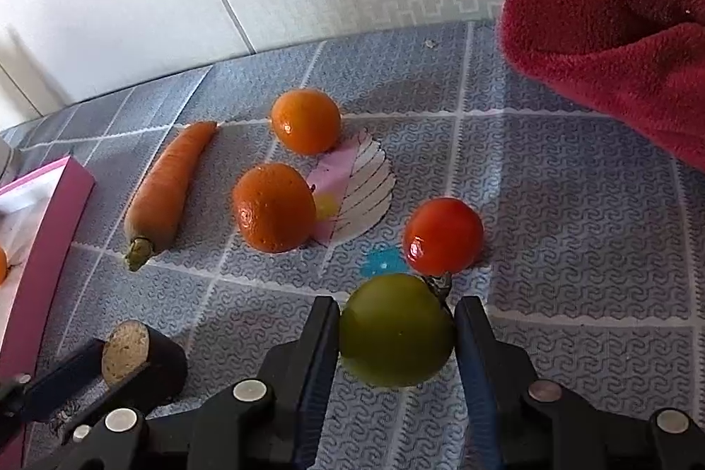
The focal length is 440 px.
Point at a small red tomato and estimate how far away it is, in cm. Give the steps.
Pixel: (442, 239)
Endpoints: (403, 236), (483, 236)
Size in the image = 483 - 403 = 80 px
Real size ≈ 2.9 cm
Distance from the camera = focal length * real size / size in the image = 440 * 2.9 / 80 = 15.9 cm
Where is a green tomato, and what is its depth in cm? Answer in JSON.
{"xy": [395, 329], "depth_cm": 11.0}
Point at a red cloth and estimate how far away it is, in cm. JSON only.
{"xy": [607, 16], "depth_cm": 15.0}
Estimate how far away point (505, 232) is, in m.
0.171
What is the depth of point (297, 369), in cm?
8.4
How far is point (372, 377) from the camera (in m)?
0.113
